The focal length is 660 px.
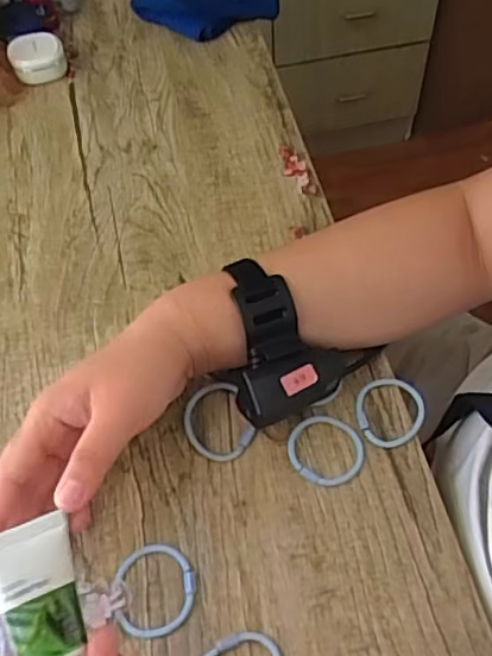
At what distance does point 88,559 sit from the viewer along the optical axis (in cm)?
41.6

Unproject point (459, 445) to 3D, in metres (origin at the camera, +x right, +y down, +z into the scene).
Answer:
(0.152, 0.082, 0.467)

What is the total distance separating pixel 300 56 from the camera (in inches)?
50.79

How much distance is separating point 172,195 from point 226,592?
0.318 metres

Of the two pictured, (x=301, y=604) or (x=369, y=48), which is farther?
(x=369, y=48)

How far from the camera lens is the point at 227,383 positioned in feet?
1.513

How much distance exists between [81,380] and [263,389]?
0.106 meters

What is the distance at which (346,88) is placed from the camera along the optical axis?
4.558 feet

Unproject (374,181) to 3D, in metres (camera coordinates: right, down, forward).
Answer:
(0.311, -0.354, 1.546)

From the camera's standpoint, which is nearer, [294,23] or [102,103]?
[102,103]

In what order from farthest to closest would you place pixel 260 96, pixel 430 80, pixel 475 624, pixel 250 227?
pixel 430 80, pixel 260 96, pixel 250 227, pixel 475 624

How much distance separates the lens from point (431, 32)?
1.312 meters

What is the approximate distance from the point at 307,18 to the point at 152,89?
0.711 metres

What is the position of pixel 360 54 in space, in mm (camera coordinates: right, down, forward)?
(239, -574, 1318)

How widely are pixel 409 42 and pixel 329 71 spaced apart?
18.2cm

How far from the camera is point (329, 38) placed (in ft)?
4.167

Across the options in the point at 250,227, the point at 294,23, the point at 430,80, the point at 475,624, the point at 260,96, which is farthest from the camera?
the point at 430,80

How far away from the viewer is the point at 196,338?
0.412 meters

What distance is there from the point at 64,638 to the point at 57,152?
422 mm

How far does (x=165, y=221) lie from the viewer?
21.82 inches

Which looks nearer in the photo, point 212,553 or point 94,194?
point 212,553

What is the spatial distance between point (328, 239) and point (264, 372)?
0.105 meters

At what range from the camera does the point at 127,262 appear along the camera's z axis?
1.746ft
